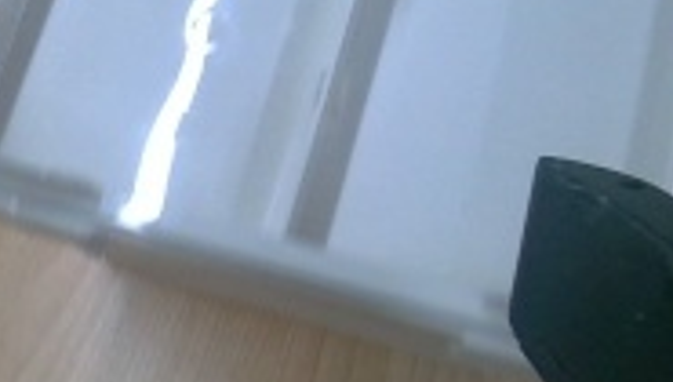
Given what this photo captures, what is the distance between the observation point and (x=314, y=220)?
0.264 meters

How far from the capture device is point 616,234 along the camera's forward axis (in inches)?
3.63

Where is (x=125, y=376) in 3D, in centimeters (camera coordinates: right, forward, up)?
(-7.4, 26.8, -6.5)

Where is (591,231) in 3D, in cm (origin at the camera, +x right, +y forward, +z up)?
(2.8, 9.6, -0.5)

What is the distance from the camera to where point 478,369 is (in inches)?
10.72

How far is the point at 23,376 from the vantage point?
266mm

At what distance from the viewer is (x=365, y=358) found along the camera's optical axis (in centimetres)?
27.4

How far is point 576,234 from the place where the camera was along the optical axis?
0.098 metres

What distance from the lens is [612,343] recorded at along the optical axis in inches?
3.65

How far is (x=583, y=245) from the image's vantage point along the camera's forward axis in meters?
0.097

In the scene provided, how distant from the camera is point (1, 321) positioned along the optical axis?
0.271m

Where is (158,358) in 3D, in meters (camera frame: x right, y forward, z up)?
(-0.062, 0.270, -0.059)
